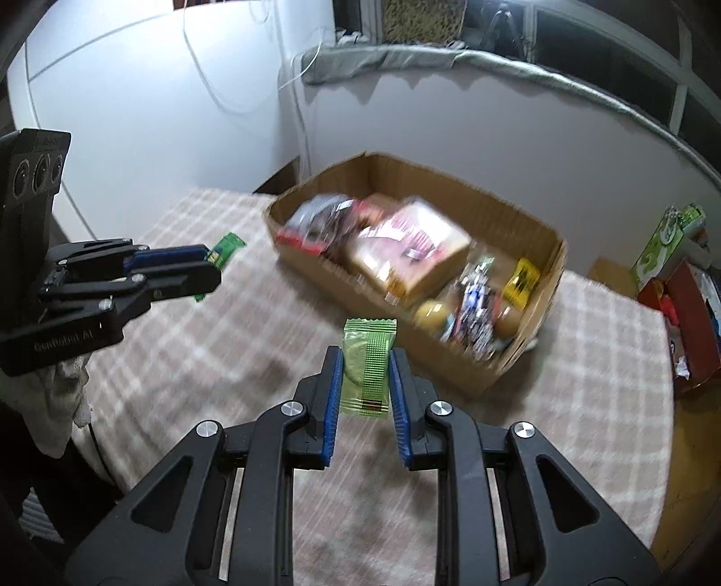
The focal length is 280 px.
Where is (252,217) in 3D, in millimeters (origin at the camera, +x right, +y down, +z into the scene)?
(-152, -95, 359)

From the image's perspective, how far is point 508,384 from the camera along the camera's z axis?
19.2 centimetres

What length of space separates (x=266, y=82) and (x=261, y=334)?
2.148ft

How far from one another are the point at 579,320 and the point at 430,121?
1.819 feet

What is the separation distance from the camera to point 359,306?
0.21 meters

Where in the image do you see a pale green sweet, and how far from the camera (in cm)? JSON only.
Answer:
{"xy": [367, 360], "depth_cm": 11.9}

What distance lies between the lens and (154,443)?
0.16 m

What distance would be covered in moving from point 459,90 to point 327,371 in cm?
64.4

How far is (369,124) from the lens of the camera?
0.63 m

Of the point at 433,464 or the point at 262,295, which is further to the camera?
the point at 262,295

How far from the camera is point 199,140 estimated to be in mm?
451

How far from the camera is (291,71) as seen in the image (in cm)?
56.9

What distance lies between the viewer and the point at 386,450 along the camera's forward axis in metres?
0.17

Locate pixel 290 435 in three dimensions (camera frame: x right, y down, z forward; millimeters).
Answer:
(-20, 43, 69)

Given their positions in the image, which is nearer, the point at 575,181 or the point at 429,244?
the point at 429,244

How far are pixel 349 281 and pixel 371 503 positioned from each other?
0.16 m

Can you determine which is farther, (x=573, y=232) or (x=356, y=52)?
(x=573, y=232)

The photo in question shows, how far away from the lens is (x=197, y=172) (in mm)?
478
